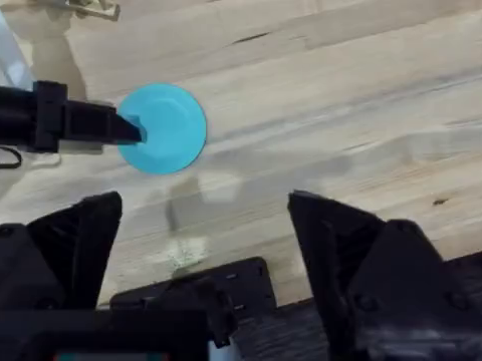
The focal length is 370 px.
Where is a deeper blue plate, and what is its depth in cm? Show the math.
Location: (161, 108)
Opposite edges: (161, 83), (163, 172)
Size in the image = √((163 − 161)² + (172 − 83)²) = 89 px
Actual size ≈ 11.3 cm
Depth = focal length × actual size / size in the image = 370 × 11.3 / 89 = 47.0 cm
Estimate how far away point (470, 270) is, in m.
1.260
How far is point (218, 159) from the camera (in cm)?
47.1
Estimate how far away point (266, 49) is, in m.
0.477
